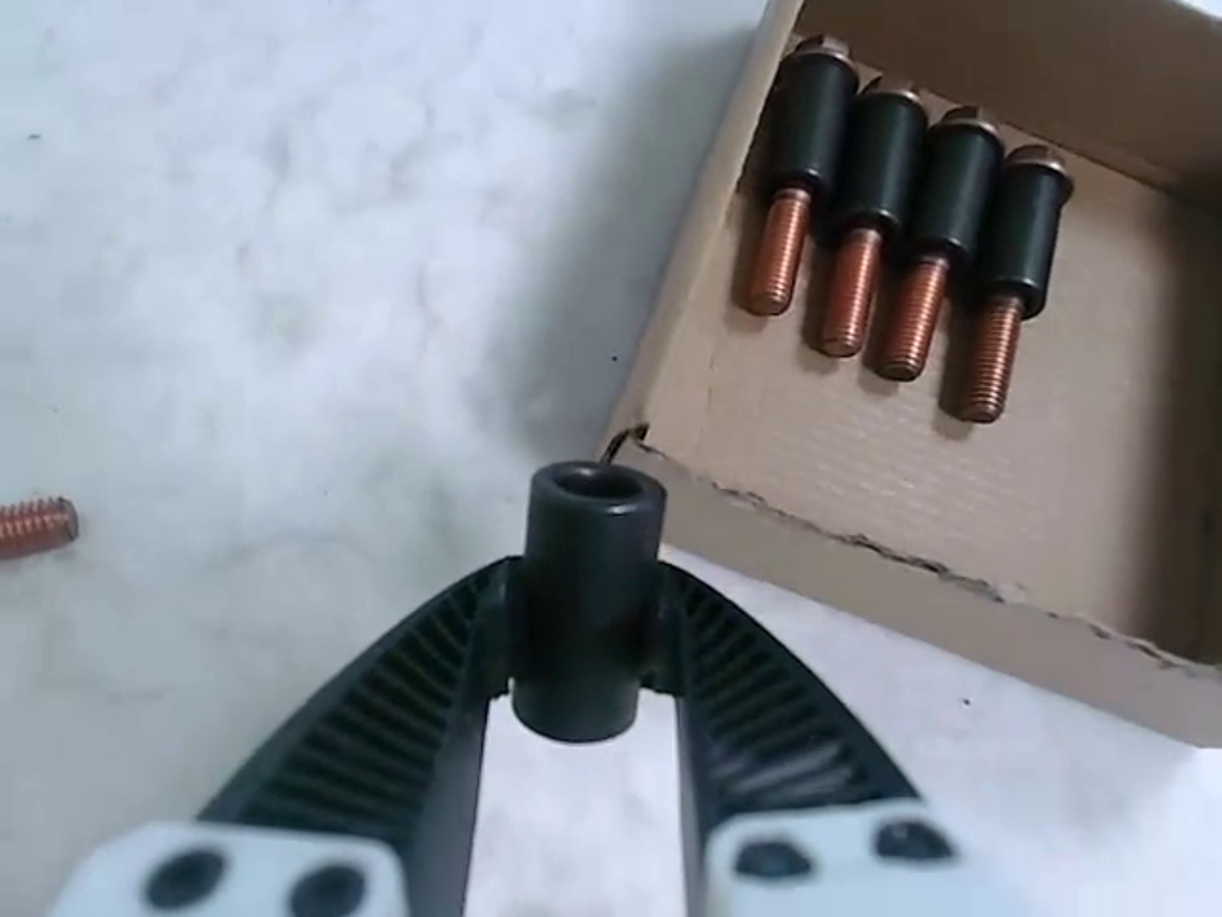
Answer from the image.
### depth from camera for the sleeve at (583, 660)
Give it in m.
0.123m

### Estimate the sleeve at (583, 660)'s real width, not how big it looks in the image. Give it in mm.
22mm

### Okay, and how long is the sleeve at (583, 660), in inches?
1.7in

